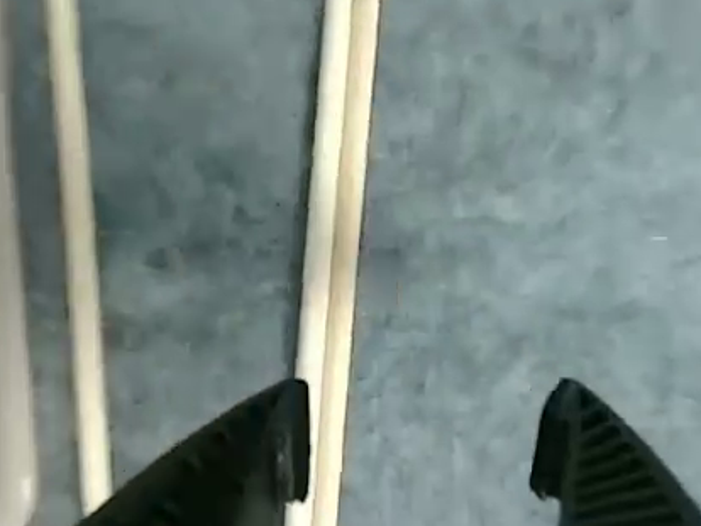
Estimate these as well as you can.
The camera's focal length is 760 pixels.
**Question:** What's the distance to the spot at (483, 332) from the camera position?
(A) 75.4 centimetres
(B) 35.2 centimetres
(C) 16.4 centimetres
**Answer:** C

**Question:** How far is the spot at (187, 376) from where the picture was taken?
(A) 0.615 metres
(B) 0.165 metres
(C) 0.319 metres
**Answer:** B

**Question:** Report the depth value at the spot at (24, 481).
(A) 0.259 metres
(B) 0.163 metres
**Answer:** B

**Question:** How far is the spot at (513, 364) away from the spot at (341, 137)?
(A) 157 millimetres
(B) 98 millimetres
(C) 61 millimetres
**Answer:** C

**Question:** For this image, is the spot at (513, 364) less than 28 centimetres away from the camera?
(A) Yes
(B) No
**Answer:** A

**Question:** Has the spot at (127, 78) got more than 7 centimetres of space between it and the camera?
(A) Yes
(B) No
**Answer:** A

